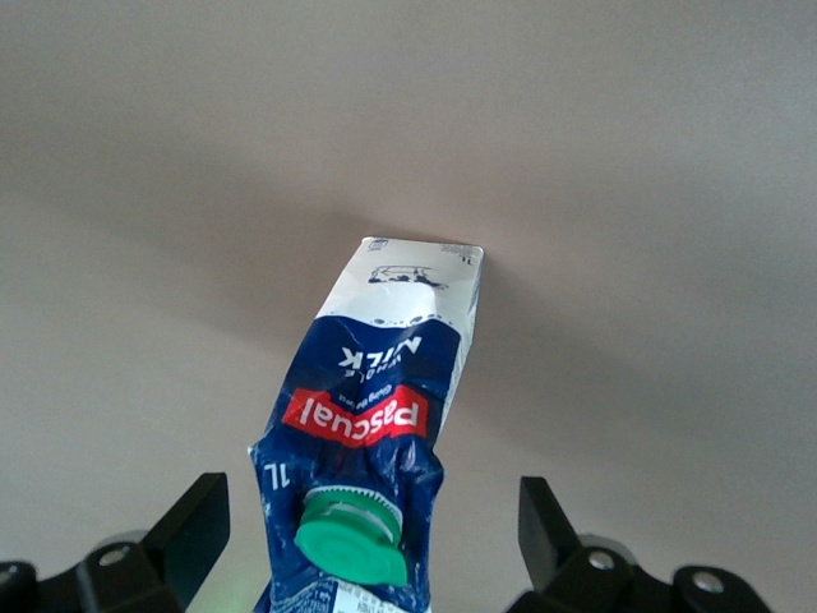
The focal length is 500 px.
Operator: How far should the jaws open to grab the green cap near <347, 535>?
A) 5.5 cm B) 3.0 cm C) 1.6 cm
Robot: B
